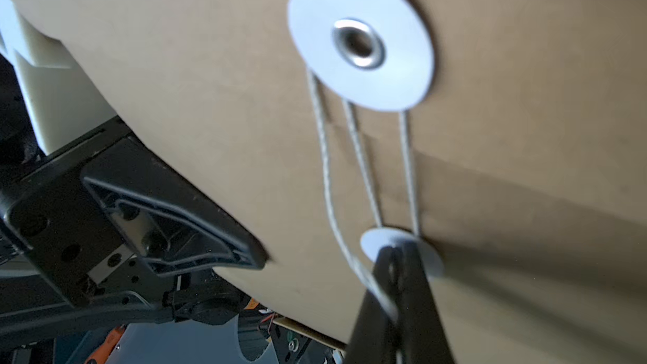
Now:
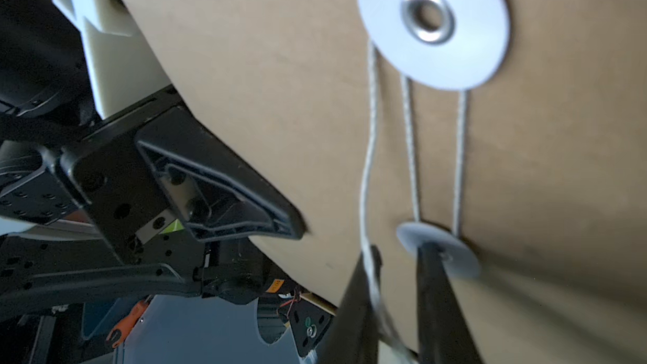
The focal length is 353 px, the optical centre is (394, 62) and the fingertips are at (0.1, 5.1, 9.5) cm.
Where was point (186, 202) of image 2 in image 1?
[142, 236]
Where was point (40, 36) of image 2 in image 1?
out of view
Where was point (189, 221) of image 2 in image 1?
[147, 256]
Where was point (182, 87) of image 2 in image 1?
[127, 119]
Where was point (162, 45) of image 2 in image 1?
[99, 77]
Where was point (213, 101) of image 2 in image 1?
[157, 133]
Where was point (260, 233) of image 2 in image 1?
[221, 264]
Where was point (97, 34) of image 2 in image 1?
[30, 68]
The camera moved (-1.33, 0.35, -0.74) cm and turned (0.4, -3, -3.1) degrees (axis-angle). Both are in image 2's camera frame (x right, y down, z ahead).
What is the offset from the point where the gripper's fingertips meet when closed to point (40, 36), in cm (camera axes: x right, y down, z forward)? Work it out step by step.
In image 1: out of view, so can't triangulate
Estimated depth ≈ 18.2 cm
Right of the camera = (x − centre x) × depth ÷ focal length = (40 − 394) × 18.2 ÷ 353 = -18.3 cm
Down from the camera = (y − centre y) × depth ÷ focal length = (36 − 62) × 18.2 ÷ 353 = -1.3 cm
Offset = (right, down, depth) − fingertips = (-18.3, -1.3, 18.2) − (0.1, 5.1, 9.5) = (-18.4, -6.4, 8.7) cm
Between the fingers? no
